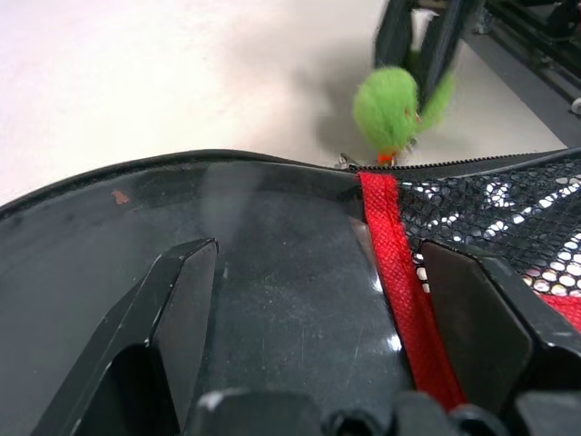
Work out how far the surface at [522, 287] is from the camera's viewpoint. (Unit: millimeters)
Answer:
about 68 mm
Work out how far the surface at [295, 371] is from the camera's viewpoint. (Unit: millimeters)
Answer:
about 95 mm
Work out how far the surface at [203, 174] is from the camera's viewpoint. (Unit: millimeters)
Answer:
about 125 mm
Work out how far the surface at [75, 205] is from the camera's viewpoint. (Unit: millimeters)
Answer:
about 120 mm
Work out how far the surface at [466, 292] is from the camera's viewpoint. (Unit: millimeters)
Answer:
about 77 mm
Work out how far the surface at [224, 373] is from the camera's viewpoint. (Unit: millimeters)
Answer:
about 95 mm
